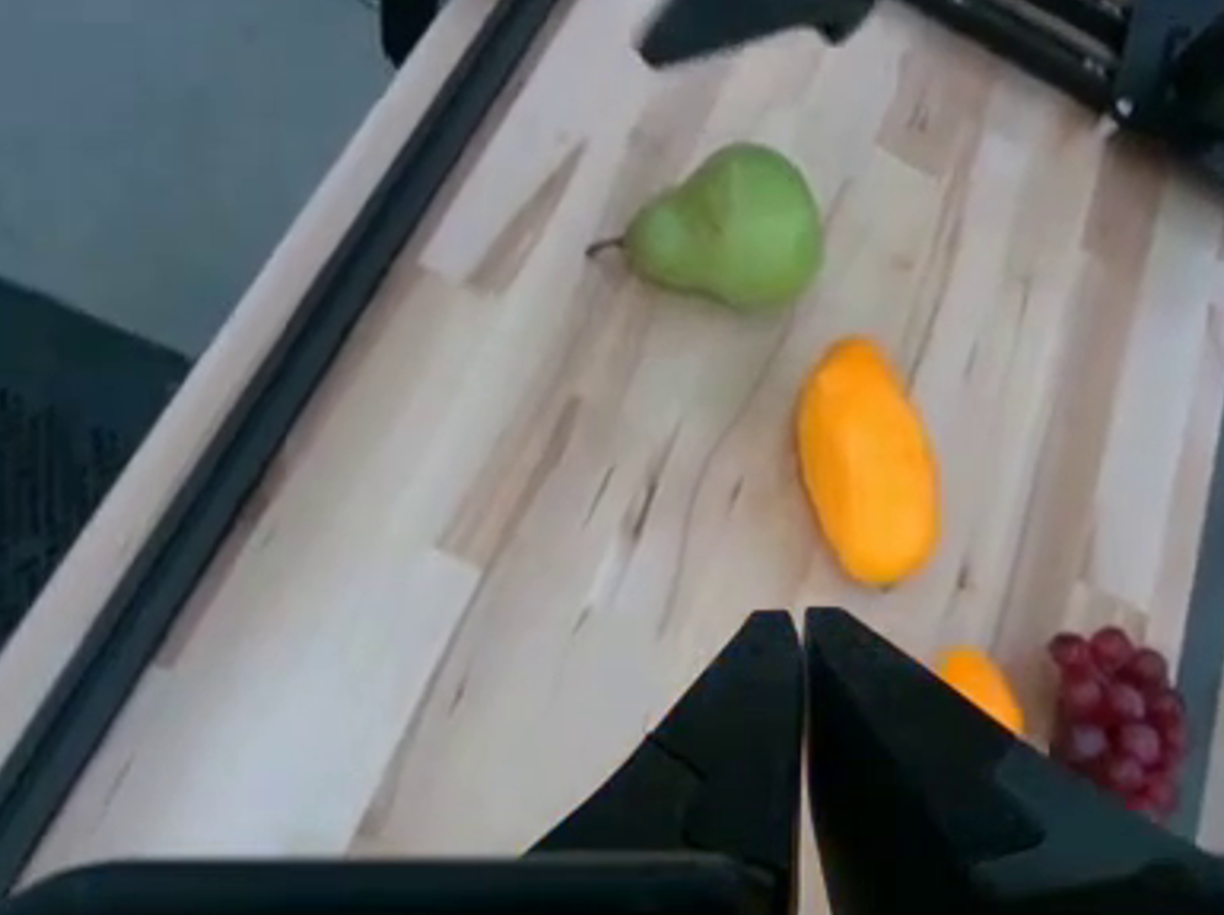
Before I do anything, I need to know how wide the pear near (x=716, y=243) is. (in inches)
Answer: Somewhere near 3.0 inches.
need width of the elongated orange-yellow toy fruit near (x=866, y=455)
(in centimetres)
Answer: It's about 5.7 centimetres across.
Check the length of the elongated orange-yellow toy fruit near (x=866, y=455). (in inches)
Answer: Roughly 4.2 inches at its longest.
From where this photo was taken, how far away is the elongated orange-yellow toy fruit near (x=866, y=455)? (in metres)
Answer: That's 0.449 metres.
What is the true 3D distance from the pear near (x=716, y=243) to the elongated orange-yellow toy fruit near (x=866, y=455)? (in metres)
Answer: Around 0.115 metres.
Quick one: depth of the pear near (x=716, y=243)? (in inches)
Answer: About 18.0 inches from the camera.
